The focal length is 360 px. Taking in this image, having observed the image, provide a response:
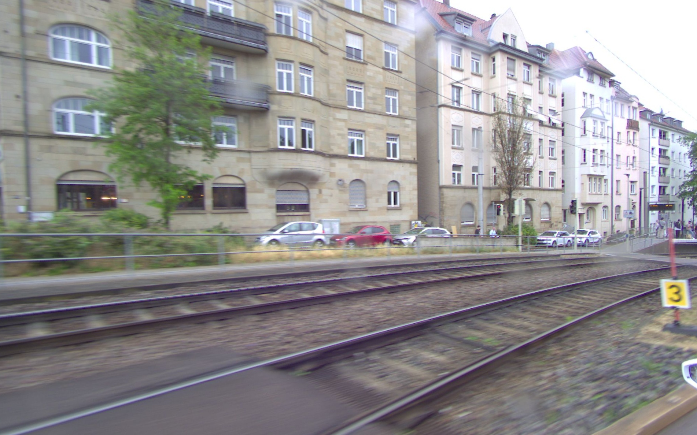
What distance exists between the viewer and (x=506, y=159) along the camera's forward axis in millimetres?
29653

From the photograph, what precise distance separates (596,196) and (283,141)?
39.5 meters

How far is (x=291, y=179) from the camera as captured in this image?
926 inches

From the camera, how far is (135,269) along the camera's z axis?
31.1 feet

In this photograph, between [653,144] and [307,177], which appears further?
[653,144]

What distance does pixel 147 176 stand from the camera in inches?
625

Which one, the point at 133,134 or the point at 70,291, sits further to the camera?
the point at 133,134

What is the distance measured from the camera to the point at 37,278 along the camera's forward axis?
26.0 feet

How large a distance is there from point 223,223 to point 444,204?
60.7 feet

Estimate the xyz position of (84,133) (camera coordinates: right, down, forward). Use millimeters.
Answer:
(-14520, -4440, 19958)

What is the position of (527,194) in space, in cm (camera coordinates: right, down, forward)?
(1786, -219, 3590)

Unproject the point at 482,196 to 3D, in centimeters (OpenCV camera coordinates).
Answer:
(1252, -189, 3376)

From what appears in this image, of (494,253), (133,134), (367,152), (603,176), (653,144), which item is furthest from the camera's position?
(653,144)

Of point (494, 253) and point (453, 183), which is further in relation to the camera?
point (453, 183)

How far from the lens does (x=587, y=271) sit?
13.7 m

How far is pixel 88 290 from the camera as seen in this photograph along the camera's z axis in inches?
265

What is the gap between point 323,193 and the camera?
24.7 m

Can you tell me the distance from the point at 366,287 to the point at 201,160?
11.1m

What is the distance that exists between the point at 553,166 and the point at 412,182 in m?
21.3

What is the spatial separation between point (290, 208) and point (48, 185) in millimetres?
12285

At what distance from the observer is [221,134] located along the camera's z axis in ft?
70.0

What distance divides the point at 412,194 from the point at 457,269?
1647 cm

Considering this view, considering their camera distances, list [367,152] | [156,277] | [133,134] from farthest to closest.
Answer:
1. [367,152]
2. [133,134]
3. [156,277]
